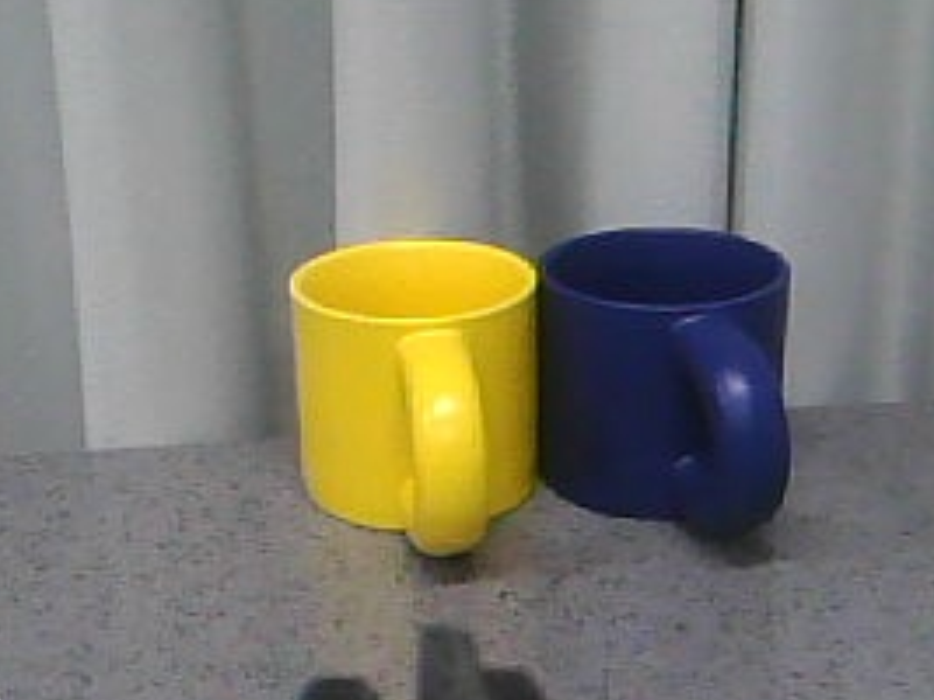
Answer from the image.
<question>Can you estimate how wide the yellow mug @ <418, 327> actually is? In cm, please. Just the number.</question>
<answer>8.3</answer>
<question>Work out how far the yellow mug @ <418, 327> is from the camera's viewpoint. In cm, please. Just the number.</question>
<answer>57.1</answer>
